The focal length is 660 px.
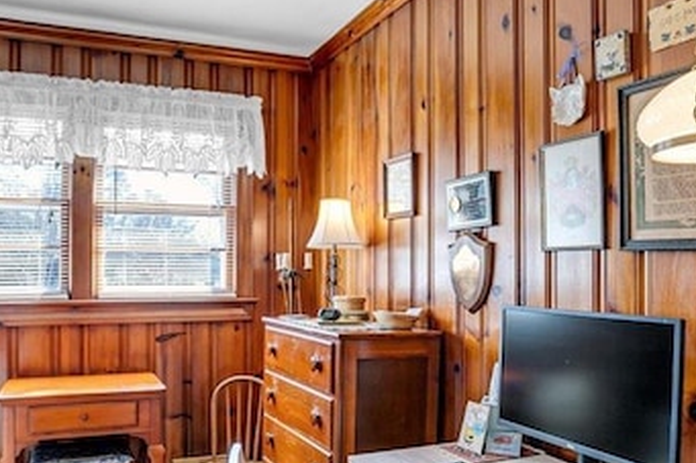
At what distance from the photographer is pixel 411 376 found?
249cm

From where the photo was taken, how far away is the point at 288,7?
324cm

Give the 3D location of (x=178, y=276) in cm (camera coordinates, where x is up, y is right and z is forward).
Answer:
(-26, -95, 363)

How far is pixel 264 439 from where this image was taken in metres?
3.04

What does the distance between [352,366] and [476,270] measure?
57cm

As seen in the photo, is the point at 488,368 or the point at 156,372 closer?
the point at 488,368

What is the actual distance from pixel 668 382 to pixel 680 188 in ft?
1.63

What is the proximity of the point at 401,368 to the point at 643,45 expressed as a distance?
4.38 ft

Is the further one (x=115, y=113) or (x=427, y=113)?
(x=115, y=113)

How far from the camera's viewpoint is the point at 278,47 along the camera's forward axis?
3.80 m

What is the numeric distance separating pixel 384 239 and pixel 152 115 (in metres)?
1.45

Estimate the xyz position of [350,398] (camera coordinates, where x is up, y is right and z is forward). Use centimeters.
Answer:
(-61, 1, 234)

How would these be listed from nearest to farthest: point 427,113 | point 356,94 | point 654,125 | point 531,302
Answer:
1. point 654,125
2. point 531,302
3. point 427,113
4. point 356,94

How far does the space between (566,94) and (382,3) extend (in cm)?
134

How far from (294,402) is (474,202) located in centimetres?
109

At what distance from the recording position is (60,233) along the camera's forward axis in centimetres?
338

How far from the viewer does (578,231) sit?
6.49ft

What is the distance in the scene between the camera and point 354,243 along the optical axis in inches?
121

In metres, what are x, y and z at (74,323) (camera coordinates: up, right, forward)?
(-0.48, -1.43, 3.34)

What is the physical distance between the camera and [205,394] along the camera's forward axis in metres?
3.62

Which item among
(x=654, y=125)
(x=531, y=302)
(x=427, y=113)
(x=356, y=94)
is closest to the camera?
(x=654, y=125)

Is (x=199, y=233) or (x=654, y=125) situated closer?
(x=654, y=125)

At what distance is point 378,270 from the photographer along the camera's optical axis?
3.14 m
